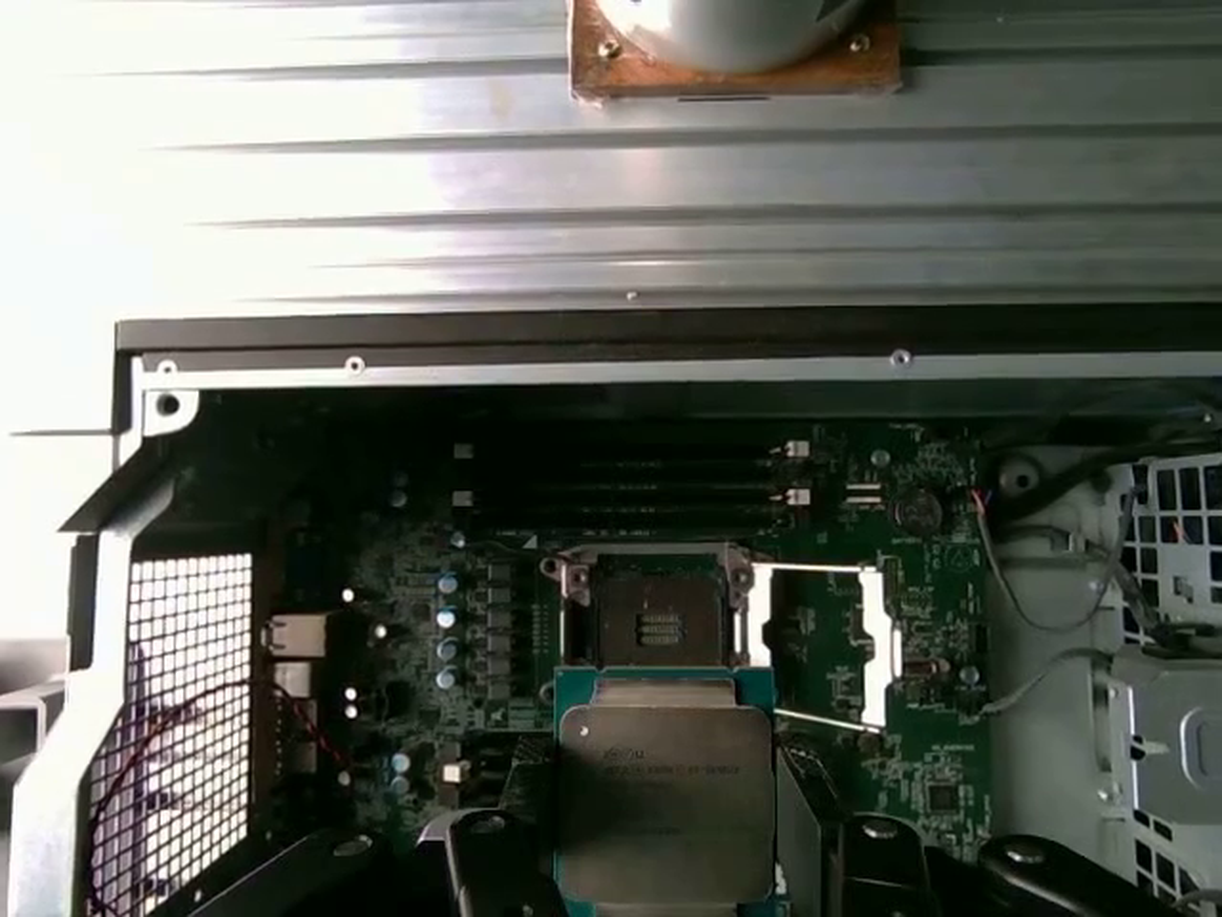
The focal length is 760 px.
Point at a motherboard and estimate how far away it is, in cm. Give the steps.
Pixel: (482, 562)
Edges: (277, 626), (985, 642)
Size in the image = √((985 - 277)² + (642 - 626)²) = 708 px
Actual size ≈ 30.0 cm
Depth = focal length × actual size / size in the image = 760 × 30.0 / 708 = 32.2 cm
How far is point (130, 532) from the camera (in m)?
0.21
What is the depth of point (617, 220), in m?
0.36
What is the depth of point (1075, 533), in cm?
33.9
